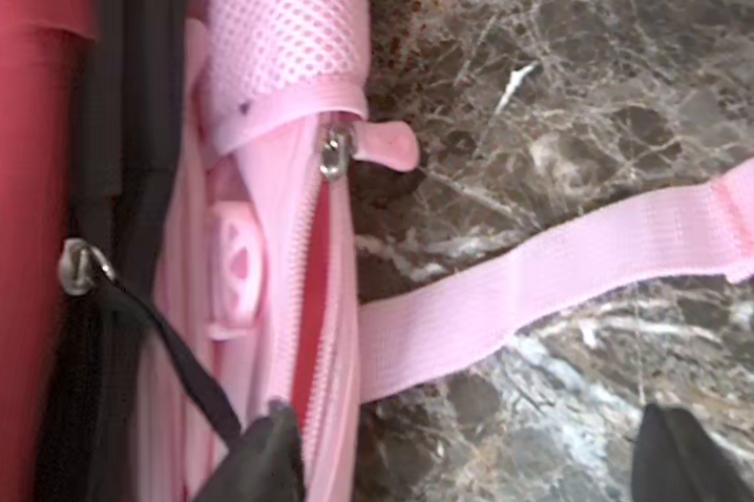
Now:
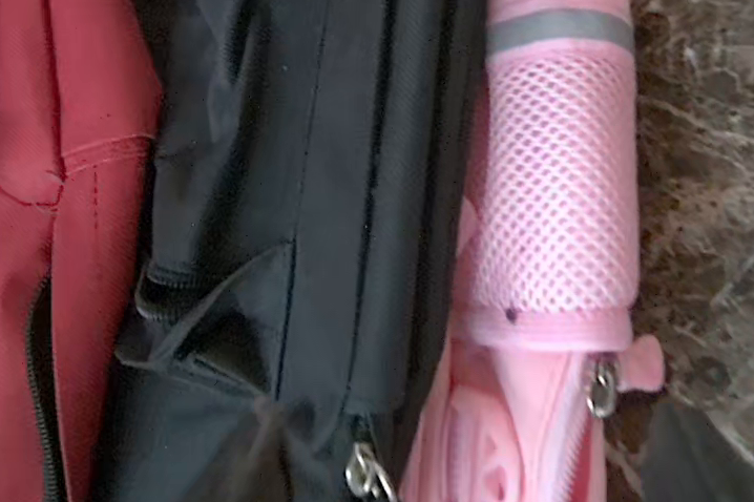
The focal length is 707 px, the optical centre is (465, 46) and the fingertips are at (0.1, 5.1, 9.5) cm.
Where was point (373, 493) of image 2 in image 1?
[92, 284]
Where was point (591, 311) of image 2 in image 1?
[315, 76]
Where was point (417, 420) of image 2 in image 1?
[160, 233]
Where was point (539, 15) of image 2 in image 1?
out of view
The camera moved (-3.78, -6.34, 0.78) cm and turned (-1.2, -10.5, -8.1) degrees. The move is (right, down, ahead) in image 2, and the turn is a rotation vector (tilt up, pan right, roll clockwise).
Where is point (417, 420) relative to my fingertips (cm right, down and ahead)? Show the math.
Match in image 1: (160, 233)
Lens distortion: small
Without the rotation = (160, 233) rotated by (1.2, 10.5, 8.1) degrees = (284, 173)
Parallax in y = 173 - 420 = -247 px
Pixels from centre = 173 - 46 = 127 px
Depth = (focal length * move down - pixels from centre * move ahead) / parallax = (707 * (-6.34) - 127 * 0.78) / (-247) = (-4482.38 - 99.06) / (-247) = -4581.44 / (-247) = 18.5 cm
Right of the camera ≈ -1.3 cm
Down from the camera ≈ 9.1 cm
From the fingertips = (right, down, depth) - fingertips = (-1.3, 9.1, 18.5) - (0.1, 5.1, 9.5) = (-1.4, 4.0, 9.0) cm
Between the fingers? no
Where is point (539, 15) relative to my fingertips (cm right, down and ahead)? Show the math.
Match in image 1: out of view, so can't triangulate
Depth ≈ 20.7 cm
Right of the camera = (x - centre x) * depth / focal length = (539 - 465) * 20.7 / 707 = 2.2 cm
Down from the camera = (y - centre y) * depth / focal length = (15 - 46) * 20.7 / 707 = -0.9 cm
From the fingertips = (right, down, depth) - fingertips = (2.2, -0.9, 20.7) - (0.1, 5.1, 9.5) = (2.1, -6.0, 11.2) cm
Between the fingers? no
